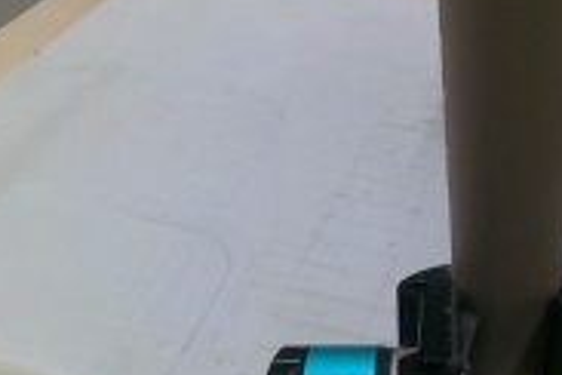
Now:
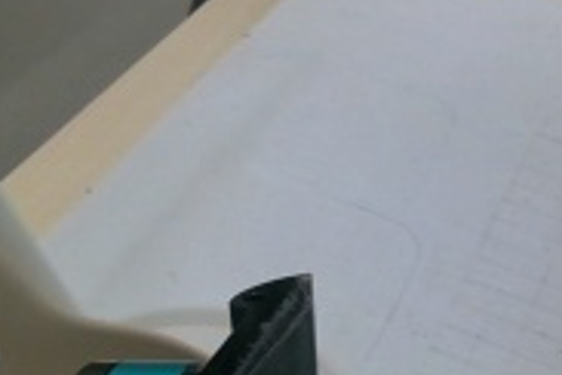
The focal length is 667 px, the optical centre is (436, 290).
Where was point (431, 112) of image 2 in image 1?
[257, 112]
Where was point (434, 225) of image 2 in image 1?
[252, 232]
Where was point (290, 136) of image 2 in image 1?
[79, 153]
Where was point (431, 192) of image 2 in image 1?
[251, 196]
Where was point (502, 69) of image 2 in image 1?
[342, 63]
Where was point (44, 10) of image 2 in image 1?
out of view
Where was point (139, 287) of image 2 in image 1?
out of view
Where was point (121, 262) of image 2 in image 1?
out of view
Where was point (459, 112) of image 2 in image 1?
[290, 110]
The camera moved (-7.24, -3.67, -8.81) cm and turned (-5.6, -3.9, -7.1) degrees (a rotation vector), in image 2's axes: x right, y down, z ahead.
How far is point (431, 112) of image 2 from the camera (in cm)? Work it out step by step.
Match in image 1: (257, 112)
Lens distortion: small
With the camera's turn undone = (257, 112) rotated by (5.6, 3.9, 7.1) degrees = (327, 25)
Shift in x = 327 - 431 = -104 px
Pixels from centre = 327 - 436 = -109 px
Depth = (focal length * move right - pixels from centre * move ahead) / shift = (667 * (-7.24) - (-109) * (-8.81)) / (-104) = (-4829.08 - 960.29) / (-104) = -5789.37 / (-104) = 55.7 cm
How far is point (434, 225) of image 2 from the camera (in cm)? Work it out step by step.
Match in image 1: (252, 232)
Lens distortion: small
With the camera's turn undone = (252, 232) rotated by (5.6, 3.9, 7.1) degrees = (310, 148)
Shift in x = 310 - 434 = -124 px
Pixels from centre = 310 - 436 = -126 px
Depth = (focal length * move right - pixels from centre * move ahead) / shift = (667 * (-7.24) - (-126) * (-8.81)) / (-124) = (-4829.08 - 1110.06) / (-124) = -5939.14 / (-124) = 47.9 cm
